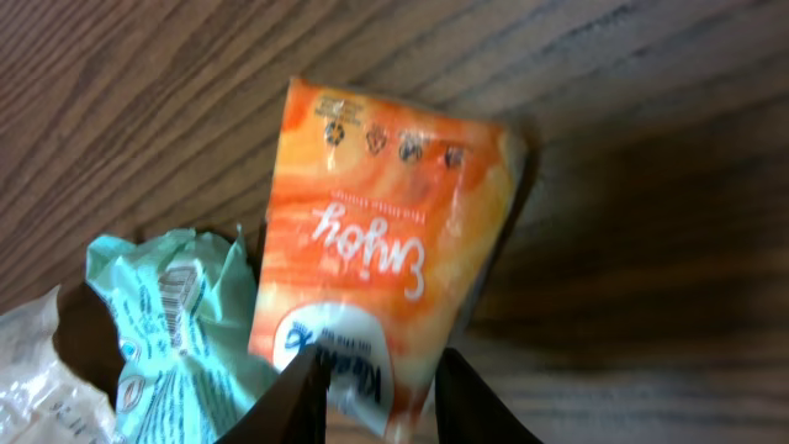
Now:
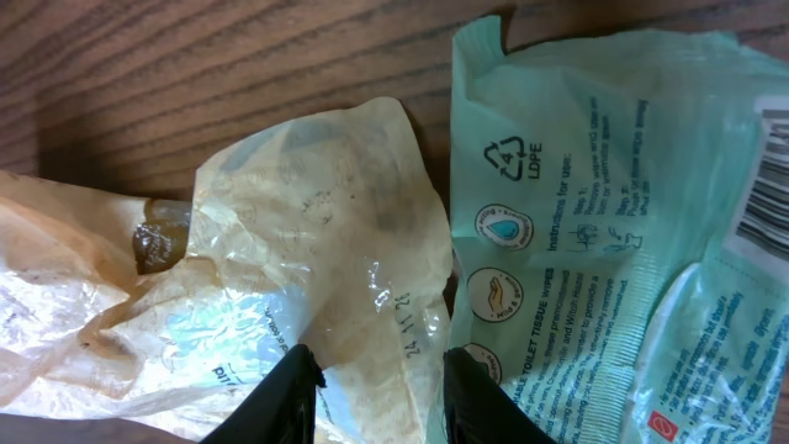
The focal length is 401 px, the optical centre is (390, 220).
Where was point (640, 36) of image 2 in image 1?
[172, 234]
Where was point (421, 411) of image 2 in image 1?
out of view
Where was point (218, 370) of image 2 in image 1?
out of view
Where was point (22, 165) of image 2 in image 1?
out of view
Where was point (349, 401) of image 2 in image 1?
out of view
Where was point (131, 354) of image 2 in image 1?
out of view
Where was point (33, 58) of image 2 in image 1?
out of view
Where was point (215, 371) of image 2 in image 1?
out of view
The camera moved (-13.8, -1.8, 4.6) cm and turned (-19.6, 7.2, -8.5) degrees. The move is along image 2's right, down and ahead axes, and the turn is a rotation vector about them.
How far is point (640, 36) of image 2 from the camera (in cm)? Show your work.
Same point in image 1: (172, 234)
Lens distortion: small
Without the rotation = (172, 234) rotated by (19.6, -7.2, 8.5) degrees = (95, 45)
Shift in x = 95 - 640 = -545 px
Pixels from centre = 95 - 390 = -295 px
Depth = (focal length * move right - pixels from centre * move ahead) / shift = (401 * (-13.8) - (-295) * 4.6) / (-545) = (-5533.8 - (-1357)) / (-545) = -4176.8 / (-545) = 7.7 cm
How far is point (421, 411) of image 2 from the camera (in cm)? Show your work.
Same point in image 1: out of view, so can't triangulate
Depth by eye ≈ 11.0 cm
